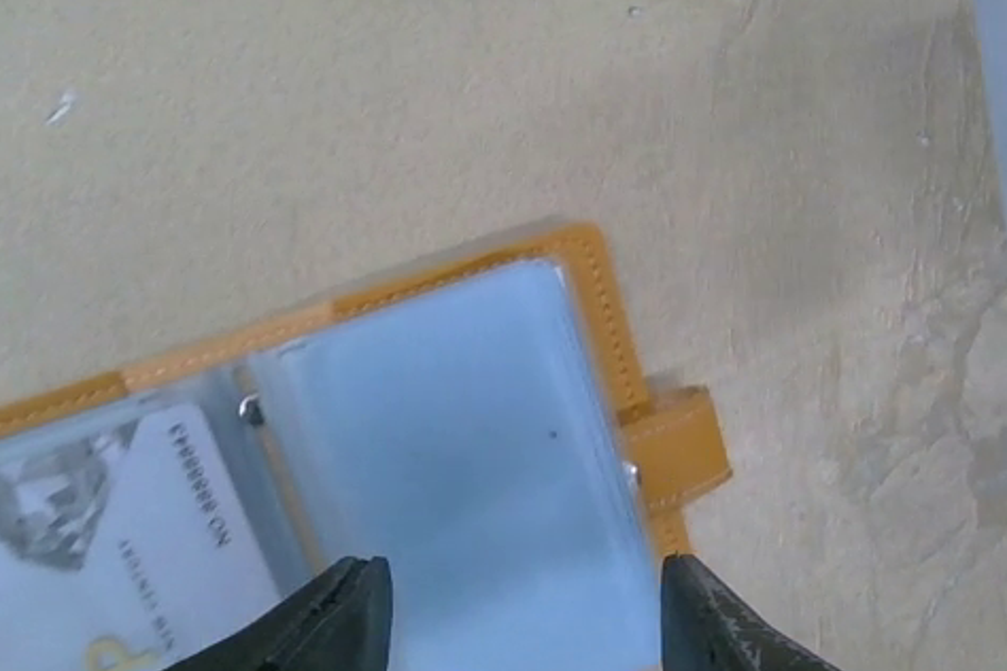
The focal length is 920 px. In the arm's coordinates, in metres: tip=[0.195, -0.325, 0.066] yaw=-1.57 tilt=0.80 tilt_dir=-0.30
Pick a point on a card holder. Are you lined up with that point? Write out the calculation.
Card holder: at (428, 425)
Going straight down, the gripper lands at: (471, 530)
Error right in the image: about -0.009 m
Error up in the image: about 0.022 m
Image right, in the arm's axes = (cos(yaw), sin(yaw)) = (cos(-1.57), sin(-1.57)) = (0.001, -1.000)
Image up, in the arm's axes = (-sin(yaw), cos(yaw)) = (1.000, 0.001)
Move = error right * image right + error up * image up = -0.009 * (0.001, -1.000) + 0.022 * (1.000, 0.001) = (0.022, 0.009) m
Goal = tip + move = (0.195, -0.325) + (0.022, 0.009) = (0.217, -0.316) m
Distance to move = sqrt(0.022^2 + 0.009^2) = 0.024 m
Lined up (within 0.02 m)? 0.024 >= 0.02, so no
